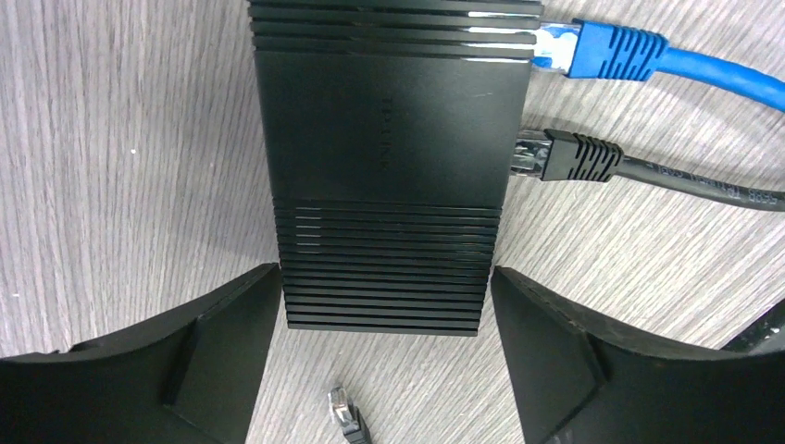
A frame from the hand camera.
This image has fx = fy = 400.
The distance from the fingertips to the ribbed black plastic switch box at column 393, row 78 is 8 cm.
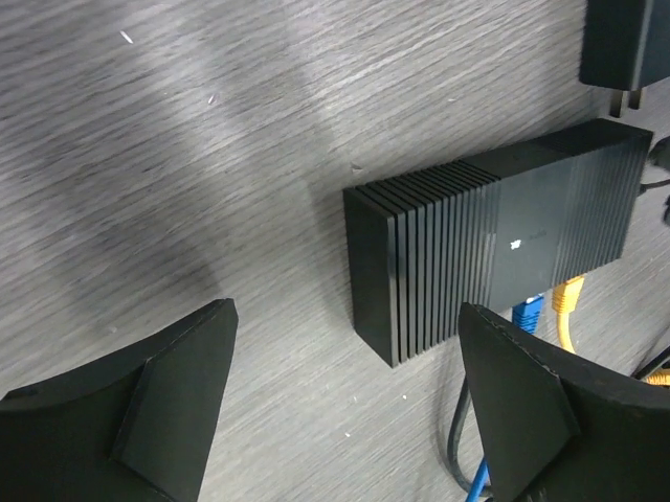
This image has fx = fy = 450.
The distance from the fingertips to the ribbed black plastic switch box at column 478, row 229 is 6 cm.
